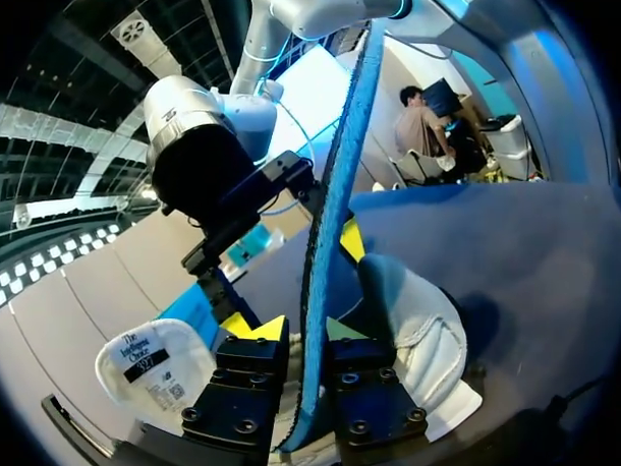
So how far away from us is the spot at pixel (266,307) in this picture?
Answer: ~464 millimeters.
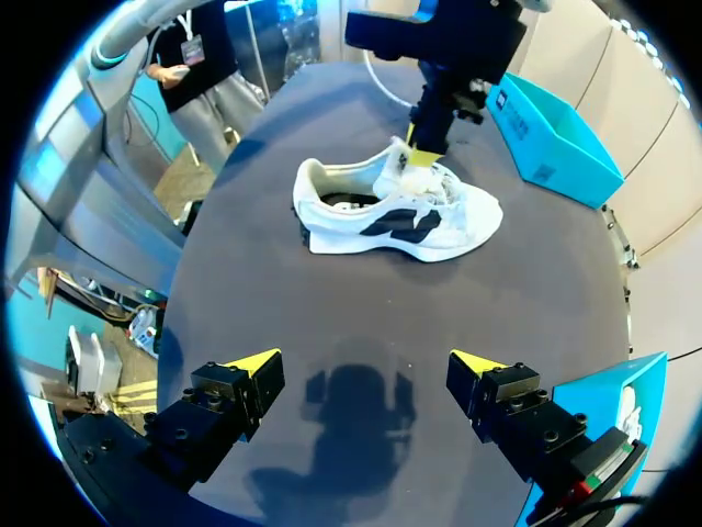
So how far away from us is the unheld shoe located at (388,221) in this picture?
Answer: ~259 millimeters.
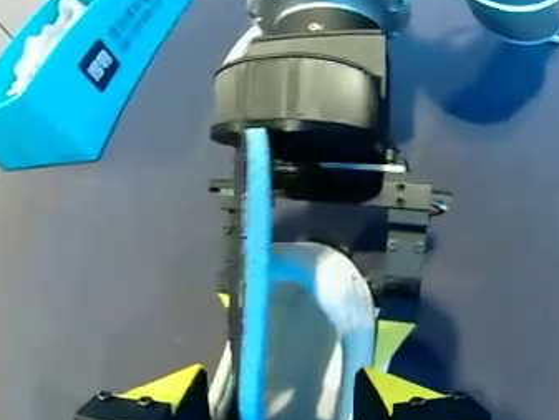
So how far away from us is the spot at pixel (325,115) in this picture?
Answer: ~113 millimeters.
